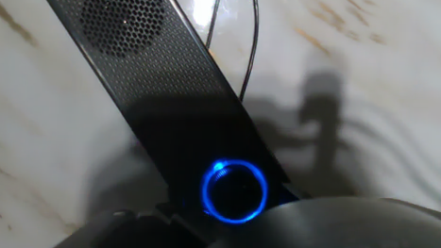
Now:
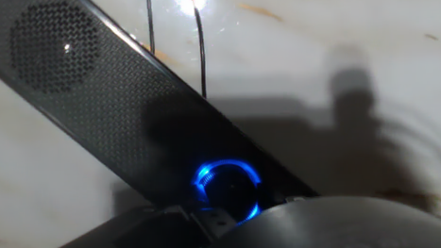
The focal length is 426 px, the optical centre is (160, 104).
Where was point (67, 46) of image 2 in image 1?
[133, 17]
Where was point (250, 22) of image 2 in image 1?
[299, 47]
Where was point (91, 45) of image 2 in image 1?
[154, 23]
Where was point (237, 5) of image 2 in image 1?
[292, 28]
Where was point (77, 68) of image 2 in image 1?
[137, 39]
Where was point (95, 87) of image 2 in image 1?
[147, 61]
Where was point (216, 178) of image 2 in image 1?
[227, 176]
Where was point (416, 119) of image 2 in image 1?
[423, 183]
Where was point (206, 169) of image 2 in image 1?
[220, 165]
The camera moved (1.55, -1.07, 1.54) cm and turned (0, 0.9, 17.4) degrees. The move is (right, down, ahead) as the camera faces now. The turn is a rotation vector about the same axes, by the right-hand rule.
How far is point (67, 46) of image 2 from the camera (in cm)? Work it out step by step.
Same point in image 1: (133, 17)
Lens distortion: small
With the camera's turn undone = (133, 17) rotated by (0, -0.9, -17.4) degrees = (102, 30)
Disparity in x = 102 - 67 = 35 px
Pixels from centre = 102 - 160 = -58 px
Depth = (focal length * move right - pixels from centre * move ahead) / disparity = (426 * 1.55 - (-58) * 1.54) / 35 = (660.3 - (-89.32)) / 35 = 749.62 / 35 = 21.4 cm
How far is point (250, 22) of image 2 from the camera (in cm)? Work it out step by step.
Same point in image 1: (299, 47)
Lens distortion: small
With the camera's turn undone = (299, 47) rotated by (0, -0.9, -17.4) degrees = (268, 9)
Disparity in x = 268 - 250 = 18 px
Pixels from centre = 268 - 160 = 108 px
Depth = (focal length * move right - pixels from centre * move ahead) / disparity = (426 * 1.55 - 108 * 1.54) / 18 = (660.3 - 166.32) / 18 = 493.98 / 18 = 27.4 cm
